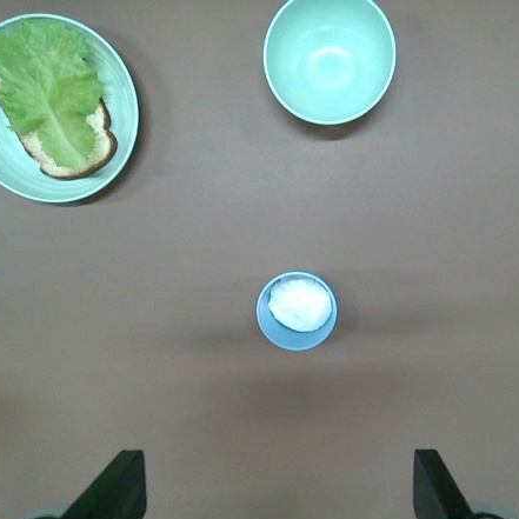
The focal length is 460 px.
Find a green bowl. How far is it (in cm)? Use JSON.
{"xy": [327, 47], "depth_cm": 49.8}
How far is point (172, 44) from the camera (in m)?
0.509
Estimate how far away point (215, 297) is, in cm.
55.1
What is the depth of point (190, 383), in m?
0.567
